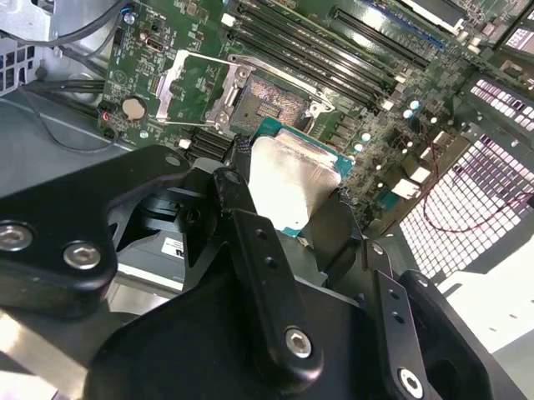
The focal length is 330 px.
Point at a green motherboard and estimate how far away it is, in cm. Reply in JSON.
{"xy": [365, 75], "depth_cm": 28.2}
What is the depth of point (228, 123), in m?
0.309
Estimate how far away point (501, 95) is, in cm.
24.5
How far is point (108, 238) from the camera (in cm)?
6.6
